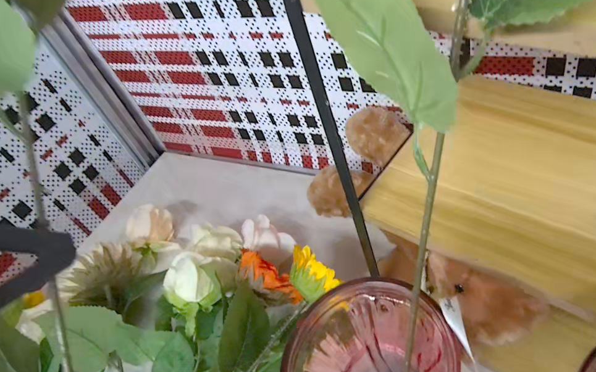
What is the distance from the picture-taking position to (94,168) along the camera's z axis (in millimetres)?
812

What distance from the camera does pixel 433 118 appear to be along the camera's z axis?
177mm

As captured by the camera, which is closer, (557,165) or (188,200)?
(557,165)

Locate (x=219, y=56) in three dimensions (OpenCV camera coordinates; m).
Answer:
(-0.103, -0.171, 0.635)

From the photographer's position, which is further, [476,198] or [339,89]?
[339,89]

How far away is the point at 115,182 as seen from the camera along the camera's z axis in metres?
0.848

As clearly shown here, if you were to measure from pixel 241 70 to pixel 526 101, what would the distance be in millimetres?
404

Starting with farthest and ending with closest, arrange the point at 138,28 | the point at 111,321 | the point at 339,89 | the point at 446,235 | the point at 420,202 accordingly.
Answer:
the point at 138,28
the point at 339,89
the point at 111,321
the point at 420,202
the point at 446,235

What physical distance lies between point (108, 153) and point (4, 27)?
0.677 meters

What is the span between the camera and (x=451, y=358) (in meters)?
0.202

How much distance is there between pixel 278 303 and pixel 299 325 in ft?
0.855

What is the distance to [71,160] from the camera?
77.8 centimetres

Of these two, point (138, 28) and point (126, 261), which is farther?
point (138, 28)

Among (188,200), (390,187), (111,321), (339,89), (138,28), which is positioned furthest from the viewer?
(188,200)

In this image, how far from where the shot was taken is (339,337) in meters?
0.254

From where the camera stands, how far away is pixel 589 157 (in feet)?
0.984

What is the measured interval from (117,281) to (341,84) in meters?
0.380

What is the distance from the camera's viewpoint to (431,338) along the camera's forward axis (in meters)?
0.223

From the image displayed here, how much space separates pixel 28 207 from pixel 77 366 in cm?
30.2

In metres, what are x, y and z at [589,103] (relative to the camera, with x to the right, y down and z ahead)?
(0.266, -0.071, 0.339)

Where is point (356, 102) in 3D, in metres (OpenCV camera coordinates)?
(0.086, -0.108, 0.578)

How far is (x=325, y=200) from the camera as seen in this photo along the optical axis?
0.509 metres

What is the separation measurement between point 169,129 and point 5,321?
0.383m
